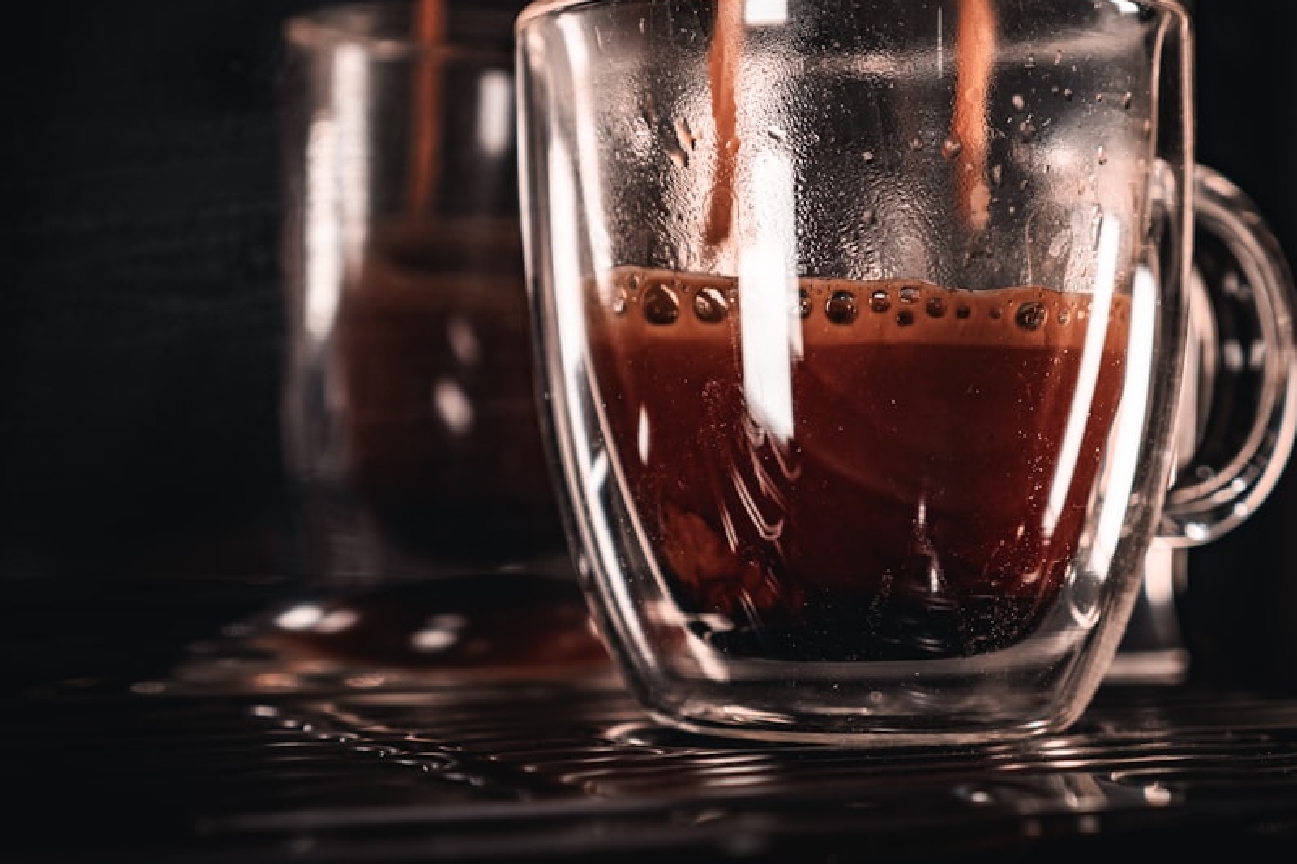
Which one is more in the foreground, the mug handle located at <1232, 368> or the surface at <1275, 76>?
the mug handle located at <1232, 368>
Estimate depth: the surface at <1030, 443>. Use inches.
~11.7 in
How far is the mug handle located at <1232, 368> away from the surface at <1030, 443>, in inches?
~2.1 in
